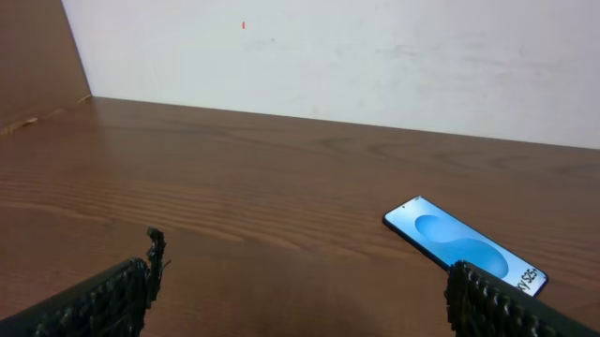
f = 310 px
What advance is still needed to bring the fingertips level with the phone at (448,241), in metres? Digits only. 0.193
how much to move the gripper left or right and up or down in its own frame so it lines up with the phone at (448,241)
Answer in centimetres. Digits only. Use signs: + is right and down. +16.1, +14.6
